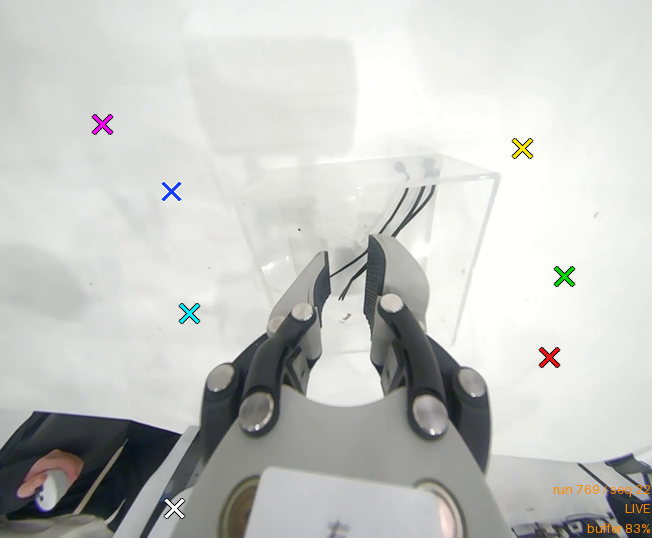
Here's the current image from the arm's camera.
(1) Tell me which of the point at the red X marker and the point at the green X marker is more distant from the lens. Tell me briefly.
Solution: The point at the red X marker is deeper.
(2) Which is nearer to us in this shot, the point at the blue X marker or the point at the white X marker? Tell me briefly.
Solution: Closer: the point at the blue X marker
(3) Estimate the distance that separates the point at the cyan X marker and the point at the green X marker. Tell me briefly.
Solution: Just about 267 millimeters.
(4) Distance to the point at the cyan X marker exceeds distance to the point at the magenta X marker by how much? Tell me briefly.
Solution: Roughly 60 millimeters.
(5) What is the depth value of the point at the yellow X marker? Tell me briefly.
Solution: It's about 115 millimeters away.
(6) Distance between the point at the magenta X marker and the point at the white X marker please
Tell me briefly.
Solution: roughly 392 millimeters
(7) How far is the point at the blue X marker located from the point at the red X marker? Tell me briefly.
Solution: It comes to 322 millimeters.
